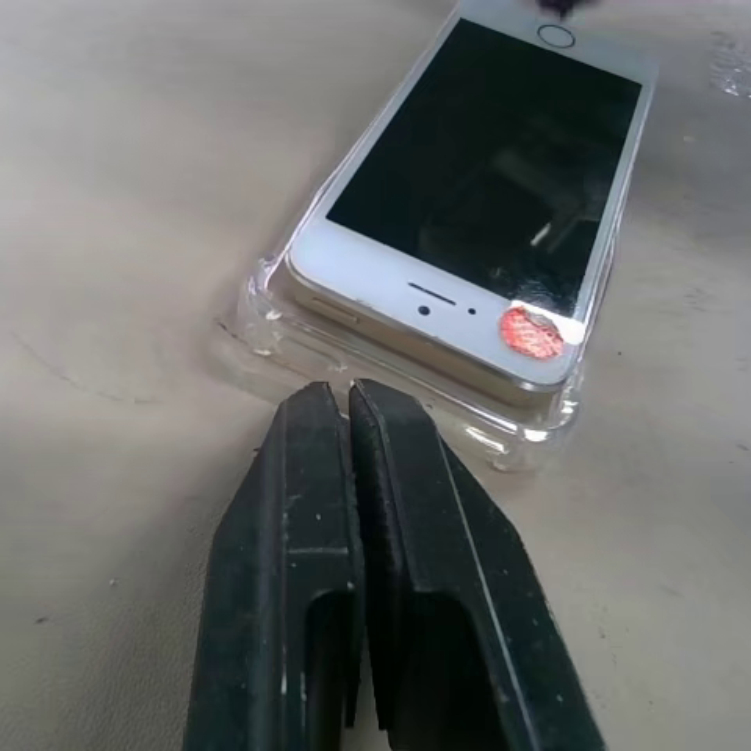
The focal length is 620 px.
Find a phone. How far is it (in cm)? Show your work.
Location: (460, 233)
Edge pixels: (362, 138), (613, 238)
Apparent span = √((613 - 362)² + (238 - 138)²) = 270 px
Physical span ≈ 5.5 cm
Distance = focal length × physical span / apparent span = 620 × 5.5 / 270 = 12.6 cm
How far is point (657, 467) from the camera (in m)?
0.10
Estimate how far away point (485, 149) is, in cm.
13.2
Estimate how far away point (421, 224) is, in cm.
11.7
